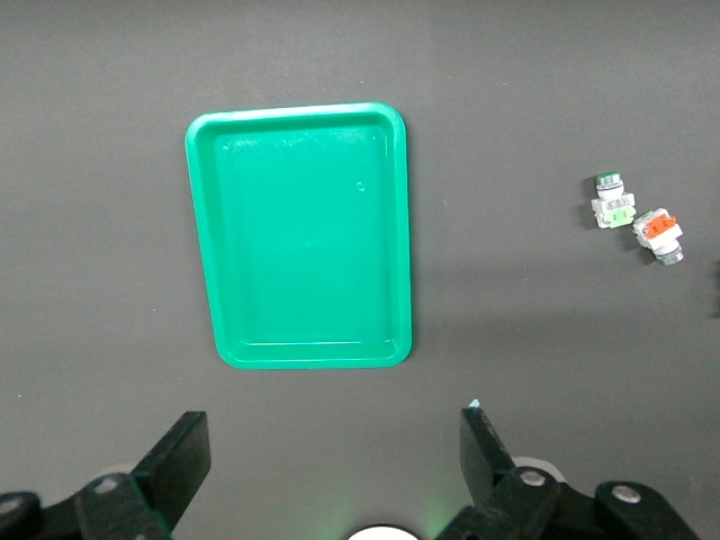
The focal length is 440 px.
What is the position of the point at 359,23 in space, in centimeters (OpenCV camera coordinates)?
(-0.5, -29.1, 50.0)

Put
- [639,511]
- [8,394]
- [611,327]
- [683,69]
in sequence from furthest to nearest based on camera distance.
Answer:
[8,394] > [611,327] > [683,69] > [639,511]

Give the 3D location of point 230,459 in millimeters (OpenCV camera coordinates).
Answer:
(-204, 282, 663)

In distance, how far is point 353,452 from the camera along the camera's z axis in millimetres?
643

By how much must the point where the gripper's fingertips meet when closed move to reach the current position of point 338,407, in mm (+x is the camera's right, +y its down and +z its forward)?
(-26, 129, 462)

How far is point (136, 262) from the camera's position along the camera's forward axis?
1.950 feet

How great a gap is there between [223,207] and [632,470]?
67.7 cm

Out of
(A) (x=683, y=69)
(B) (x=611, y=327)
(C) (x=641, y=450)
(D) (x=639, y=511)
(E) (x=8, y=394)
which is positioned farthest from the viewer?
(E) (x=8, y=394)

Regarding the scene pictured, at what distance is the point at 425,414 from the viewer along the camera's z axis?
0.619 meters

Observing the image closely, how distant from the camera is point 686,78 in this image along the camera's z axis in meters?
0.490

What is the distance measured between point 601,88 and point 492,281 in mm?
257

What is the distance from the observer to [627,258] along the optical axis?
0.544 m

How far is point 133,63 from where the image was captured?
1.740 feet

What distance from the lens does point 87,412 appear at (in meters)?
0.661

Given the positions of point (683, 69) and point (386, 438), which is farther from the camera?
point (386, 438)

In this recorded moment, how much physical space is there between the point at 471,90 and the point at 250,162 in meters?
0.283

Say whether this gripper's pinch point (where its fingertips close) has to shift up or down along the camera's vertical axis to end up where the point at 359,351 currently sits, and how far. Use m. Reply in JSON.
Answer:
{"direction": "down", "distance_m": 0.040}

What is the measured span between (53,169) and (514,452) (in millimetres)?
744

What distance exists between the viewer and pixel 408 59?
0.506m

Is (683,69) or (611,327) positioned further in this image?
(611,327)

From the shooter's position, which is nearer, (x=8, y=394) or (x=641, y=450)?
(x=641, y=450)

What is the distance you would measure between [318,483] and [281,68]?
583mm

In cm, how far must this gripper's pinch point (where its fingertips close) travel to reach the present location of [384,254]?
41.1

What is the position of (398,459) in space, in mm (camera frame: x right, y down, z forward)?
(52, 272, 640)

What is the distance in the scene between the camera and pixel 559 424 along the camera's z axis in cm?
60.8

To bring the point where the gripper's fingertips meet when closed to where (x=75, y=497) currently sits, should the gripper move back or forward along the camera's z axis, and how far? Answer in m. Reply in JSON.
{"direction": "back", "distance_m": 0.062}

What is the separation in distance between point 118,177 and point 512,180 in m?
0.504
